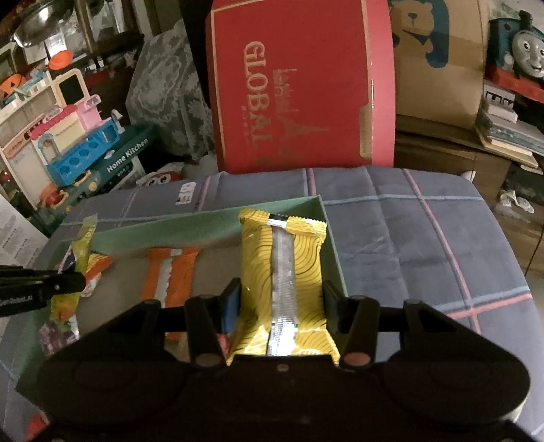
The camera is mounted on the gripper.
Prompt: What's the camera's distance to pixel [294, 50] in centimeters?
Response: Looking through the camera, pixel [294, 50] is about 34.1 cm away.

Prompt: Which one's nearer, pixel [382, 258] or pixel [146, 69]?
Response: Out of pixel [382, 258] and pixel [146, 69], closest to the camera is pixel [382, 258].

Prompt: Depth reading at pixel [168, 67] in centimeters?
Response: Pixel [168, 67] lies at roughly 72.7 cm from the camera.

